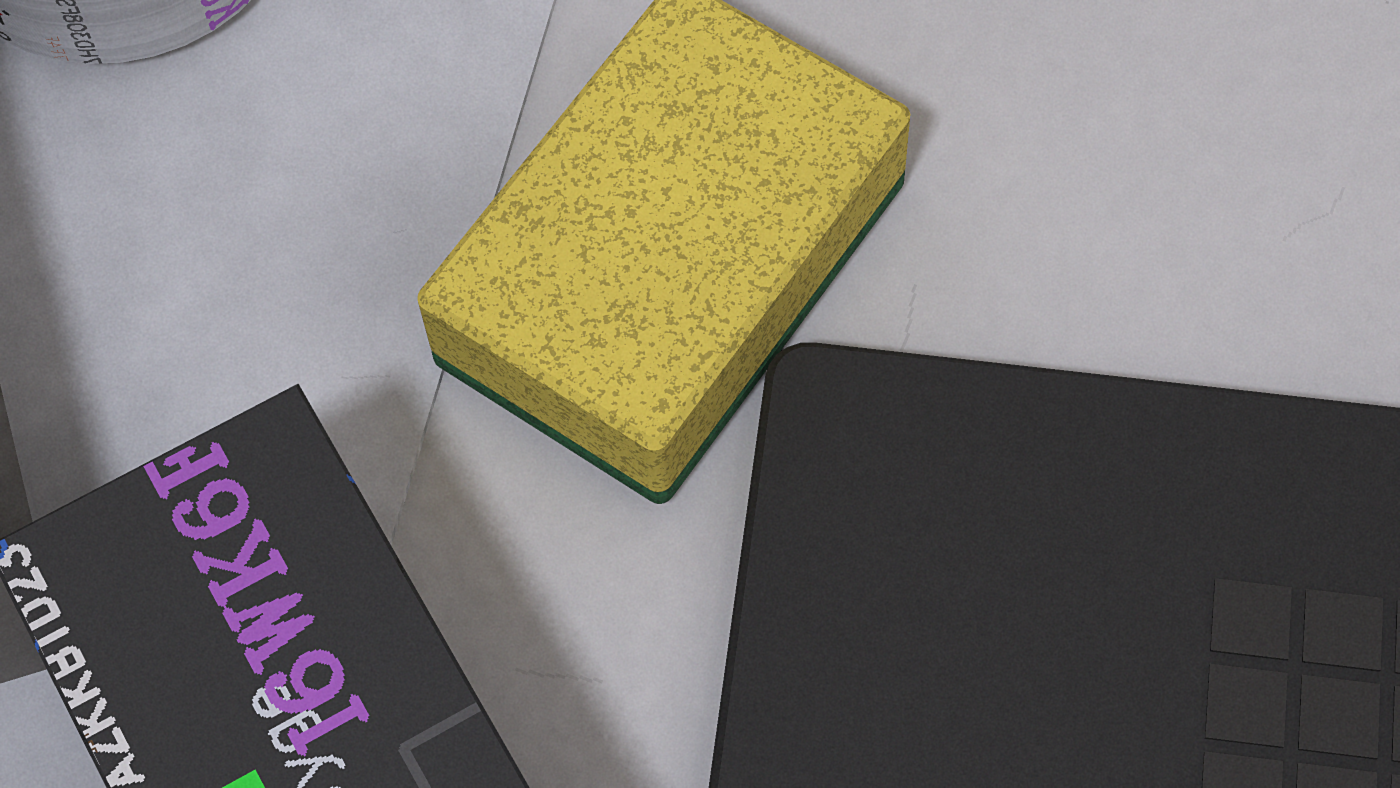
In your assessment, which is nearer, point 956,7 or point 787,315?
point 787,315

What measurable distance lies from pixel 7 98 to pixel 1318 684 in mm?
328

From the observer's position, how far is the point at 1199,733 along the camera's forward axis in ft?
1.830

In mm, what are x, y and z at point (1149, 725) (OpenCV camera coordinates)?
(93, 68, 559)

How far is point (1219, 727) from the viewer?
0.557 metres

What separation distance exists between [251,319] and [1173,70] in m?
0.222

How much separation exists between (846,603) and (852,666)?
0.014 meters

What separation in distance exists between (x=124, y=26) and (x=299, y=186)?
0.054m

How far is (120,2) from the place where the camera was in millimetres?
612

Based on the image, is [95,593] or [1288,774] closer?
[95,593]

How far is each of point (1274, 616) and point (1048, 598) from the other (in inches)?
1.85

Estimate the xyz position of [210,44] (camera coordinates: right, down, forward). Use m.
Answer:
(-0.116, -0.083, 0.643)

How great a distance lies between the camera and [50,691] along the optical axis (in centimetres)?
57.8

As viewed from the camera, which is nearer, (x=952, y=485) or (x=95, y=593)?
(x=95, y=593)

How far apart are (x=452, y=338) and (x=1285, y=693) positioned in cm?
19.0

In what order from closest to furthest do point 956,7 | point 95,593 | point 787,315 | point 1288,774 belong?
point 95,593 → point 1288,774 → point 787,315 → point 956,7

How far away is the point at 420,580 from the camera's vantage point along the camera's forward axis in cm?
58.9

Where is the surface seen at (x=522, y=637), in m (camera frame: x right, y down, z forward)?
(-0.038, 0.052, 0.583)

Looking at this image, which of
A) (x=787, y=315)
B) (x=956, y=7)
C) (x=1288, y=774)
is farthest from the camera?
(x=956, y=7)

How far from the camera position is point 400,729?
0.500m

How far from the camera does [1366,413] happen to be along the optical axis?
0.586 m

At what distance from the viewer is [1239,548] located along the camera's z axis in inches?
22.61

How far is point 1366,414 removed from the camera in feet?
1.923
